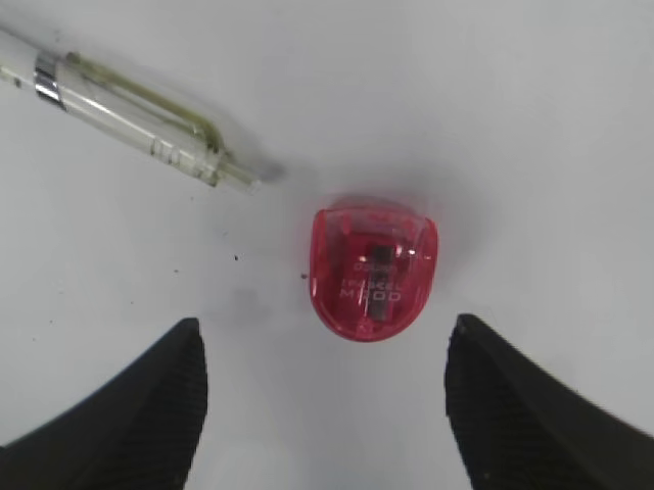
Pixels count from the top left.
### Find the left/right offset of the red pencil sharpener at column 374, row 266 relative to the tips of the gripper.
right by 1.5 centimetres

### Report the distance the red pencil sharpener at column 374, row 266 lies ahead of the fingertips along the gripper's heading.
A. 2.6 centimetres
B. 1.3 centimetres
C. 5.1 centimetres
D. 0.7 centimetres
A. 2.6 centimetres

